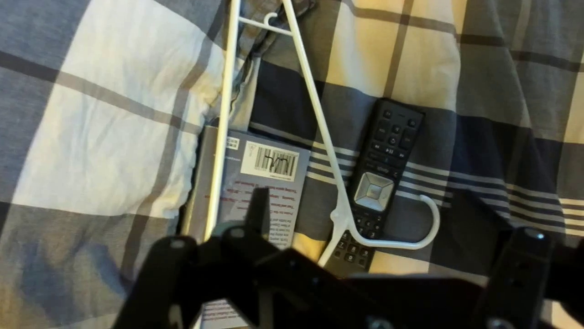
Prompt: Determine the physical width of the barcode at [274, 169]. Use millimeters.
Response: 21 millimeters.

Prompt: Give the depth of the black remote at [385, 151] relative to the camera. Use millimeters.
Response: 332 millimeters.

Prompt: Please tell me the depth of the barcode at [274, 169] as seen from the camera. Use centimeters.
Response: 30.9 centimeters.

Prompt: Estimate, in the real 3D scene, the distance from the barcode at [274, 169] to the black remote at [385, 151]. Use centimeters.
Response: 11.3 centimeters.

